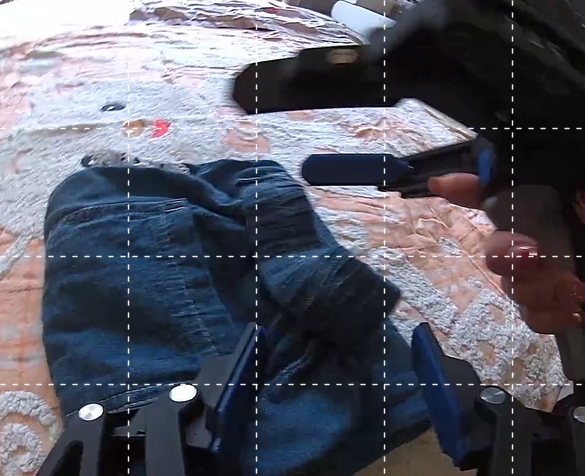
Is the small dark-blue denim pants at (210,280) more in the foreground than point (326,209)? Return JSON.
{"value": true}
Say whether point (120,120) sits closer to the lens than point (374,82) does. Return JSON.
{"value": false}
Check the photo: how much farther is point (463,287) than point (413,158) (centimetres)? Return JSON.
{"value_cm": 8.8}
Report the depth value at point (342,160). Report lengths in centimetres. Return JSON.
{"value_cm": 18.0}
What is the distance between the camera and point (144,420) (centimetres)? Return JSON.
{"value_cm": 6.6}
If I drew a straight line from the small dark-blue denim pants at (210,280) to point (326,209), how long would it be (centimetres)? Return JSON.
{"value_cm": 16.3}
